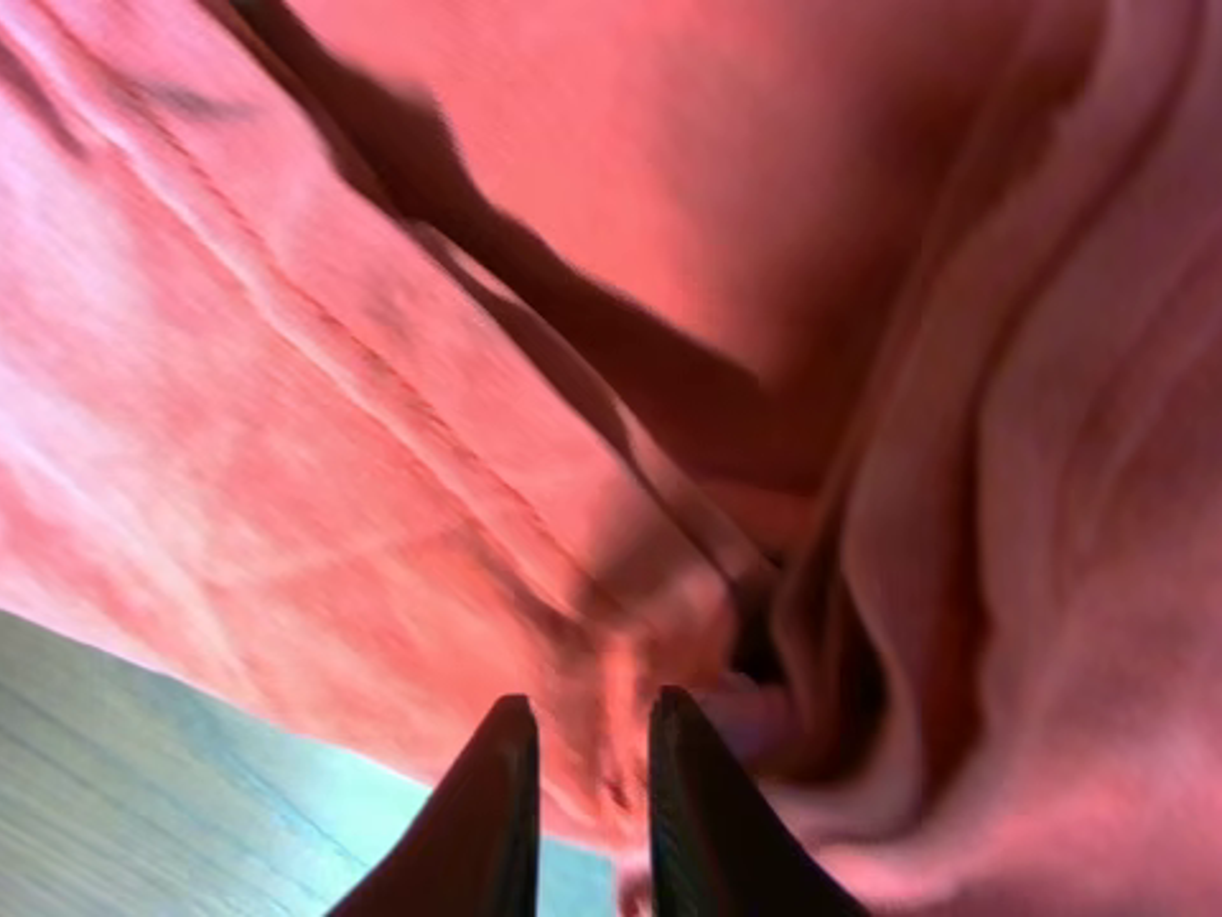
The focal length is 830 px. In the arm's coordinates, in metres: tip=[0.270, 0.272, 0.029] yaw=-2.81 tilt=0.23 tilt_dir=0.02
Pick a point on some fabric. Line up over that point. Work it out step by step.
Fabric: pixel (367, 327)
Going straight down, the gripper lands at: (608, 691)
Gap right in the picture ≈ -0.030 m
Gap up in the picture ≈ 0.045 m
Picture right, in the arm's axes = (cos(yaw), sin(yaw)) = (cos(-2.81), sin(-2.81)) = (-0.946, -0.326)
Picture up, in the arm's axes = (-sin(yaw), cos(yaw)) = (0.326, -0.946)
Move = gap right × picture right + gap up × picture up = -0.030 × (-0.946, -0.326) + 0.045 × (0.326, -0.946) = (0.043, -0.033) m
Goal = tip + move = (0.270, 0.272) + (0.043, -0.033) = (0.313, 0.239) m
Distance to move = √(0.043² + (-0.033)²) = 0.054 m
Already lined up (within 0.02 m)? 0.054 ≥ 0.02, so no
